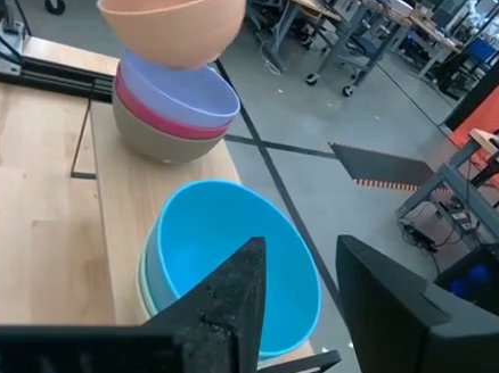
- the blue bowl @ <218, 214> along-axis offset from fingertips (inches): 8
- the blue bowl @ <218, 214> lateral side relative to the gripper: left
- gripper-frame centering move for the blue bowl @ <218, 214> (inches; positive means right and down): (-2, 3)
